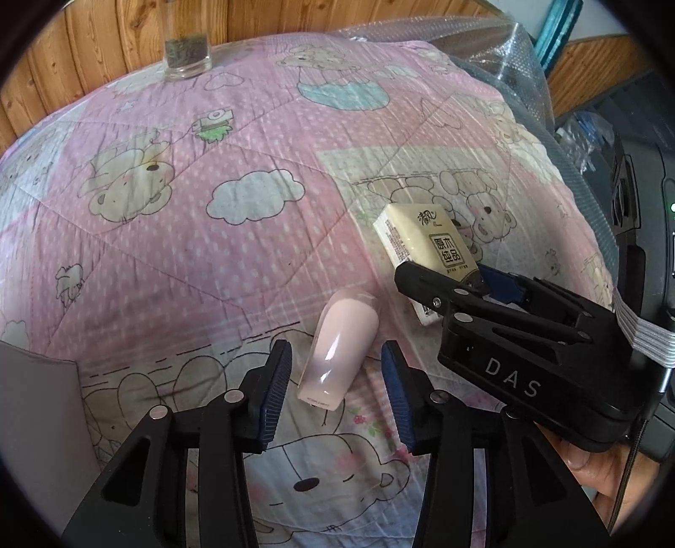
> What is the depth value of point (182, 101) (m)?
0.192 meters
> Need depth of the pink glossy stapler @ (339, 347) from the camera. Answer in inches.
4.7 inches
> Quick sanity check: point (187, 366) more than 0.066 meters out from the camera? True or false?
True
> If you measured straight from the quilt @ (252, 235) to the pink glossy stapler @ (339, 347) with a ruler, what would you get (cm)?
8.6 centimeters
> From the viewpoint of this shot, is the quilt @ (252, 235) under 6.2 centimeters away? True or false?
False
